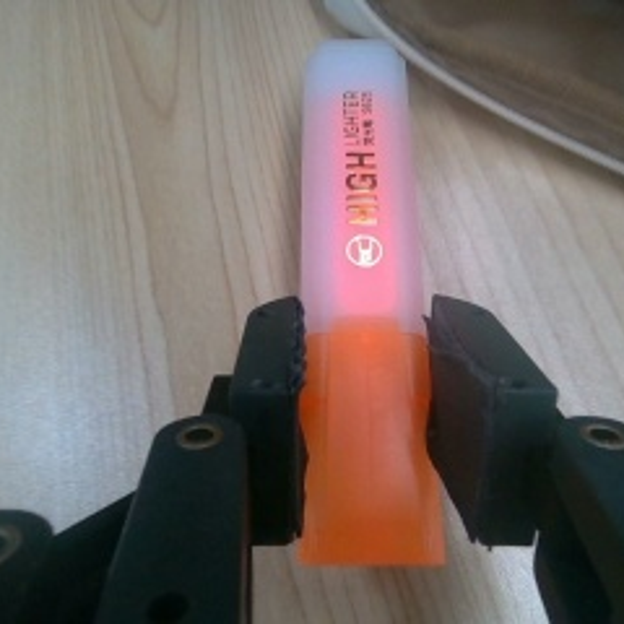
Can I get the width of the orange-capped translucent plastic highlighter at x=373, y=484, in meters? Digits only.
0.019
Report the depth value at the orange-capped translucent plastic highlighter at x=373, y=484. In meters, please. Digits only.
0.078
